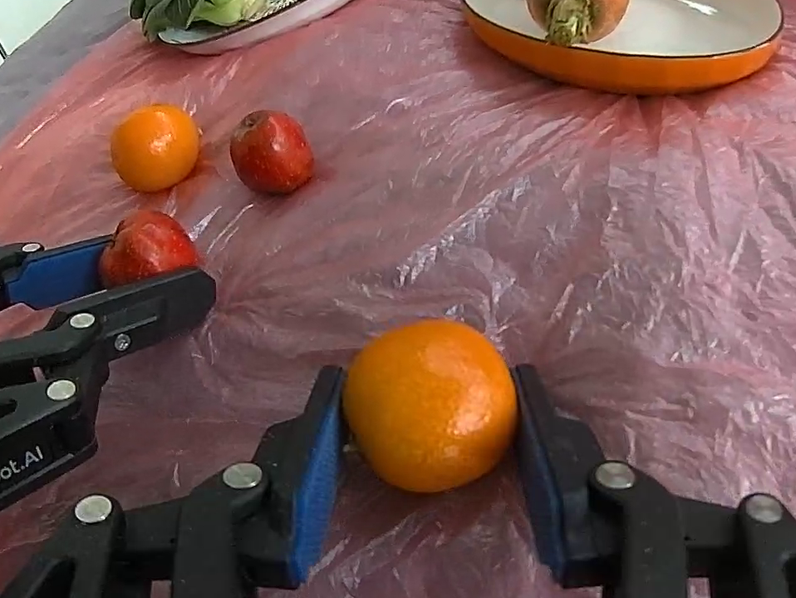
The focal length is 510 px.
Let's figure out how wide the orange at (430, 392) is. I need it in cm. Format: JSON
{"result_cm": 3.5}
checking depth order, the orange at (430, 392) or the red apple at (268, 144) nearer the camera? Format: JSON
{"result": "orange"}
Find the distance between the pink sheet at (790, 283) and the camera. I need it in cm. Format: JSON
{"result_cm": 11.4}
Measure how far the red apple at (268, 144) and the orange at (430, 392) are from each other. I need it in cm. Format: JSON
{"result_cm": 11.5}
